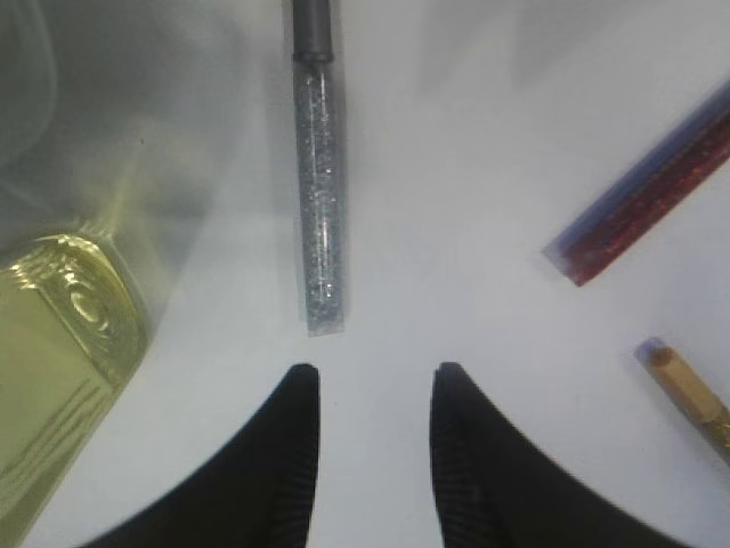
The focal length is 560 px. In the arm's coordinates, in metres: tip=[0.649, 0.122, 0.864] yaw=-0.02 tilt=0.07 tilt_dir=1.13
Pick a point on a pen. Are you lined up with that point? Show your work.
Pen: pixel (317, 206)
Going straight down, the gripper lands at: (365, 265)
Error right in the picture ≈ -0.017 m
Error up in the picture ≈ 0.023 m
Picture right, in the arm's axes = (cos(yaw), sin(yaw)) = (cos(-0.02), sin(-0.02)) = (1.000, -0.020)
Picture up, in the arm's axes = (-sin(yaw), cos(yaw)) = (0.020, 1.000)
Move = error right × picture right + error up × picture up = -0.017 × (1.000, -0.020) + 0.023 × (0.020, 1.000) = (-0.017, 0.023) m
Goal = tip + move = (0.649, 0.122) + (-0.017, 0.023) = (0.632, 0.145) m
Distance to move = √((-0.017)² + 0.023²) = 0.029 m
Lined up (within 0.02 m)? 0.029 ≥ 0.02, so no
